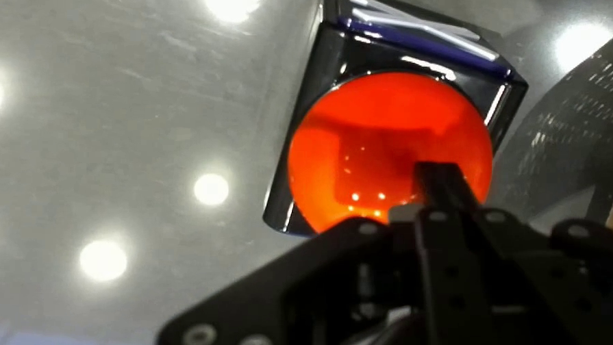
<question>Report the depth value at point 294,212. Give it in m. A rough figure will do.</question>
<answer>0.25 m</answer>
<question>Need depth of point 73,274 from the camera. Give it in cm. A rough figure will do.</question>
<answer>37 cm</answer>
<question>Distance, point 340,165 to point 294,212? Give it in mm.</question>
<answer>65 mm</answer>
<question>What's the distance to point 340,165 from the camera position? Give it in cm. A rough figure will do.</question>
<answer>19 cm</answer>
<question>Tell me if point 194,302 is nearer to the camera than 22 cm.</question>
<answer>no</answer>
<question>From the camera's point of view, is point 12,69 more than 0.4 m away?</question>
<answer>no</answer>
